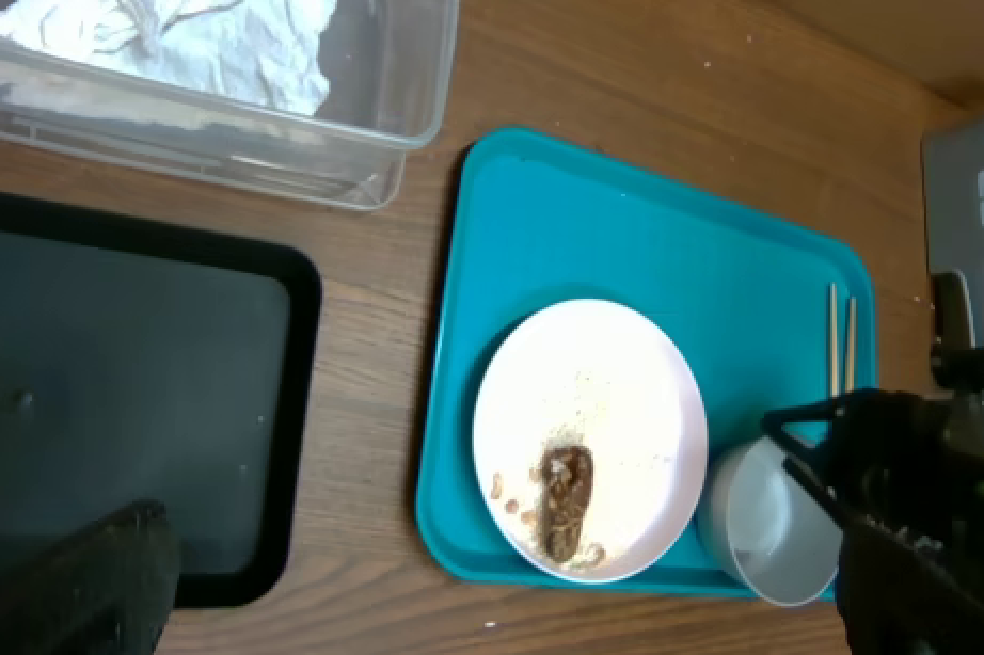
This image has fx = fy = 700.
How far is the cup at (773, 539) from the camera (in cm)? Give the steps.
Real size ≈ 11.7 cm
Edge pixels: (717, 462), (816, 599)
Size in pixels = sqrt((816 - 717)^2 + (599 - 462)^2) = 169 px
Depth = focal length * real size / size in pixels = 700 * 11.7 / 169 = 48.5 cm
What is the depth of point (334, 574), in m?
0.396
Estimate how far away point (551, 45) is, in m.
0.542
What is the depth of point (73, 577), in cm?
7.3
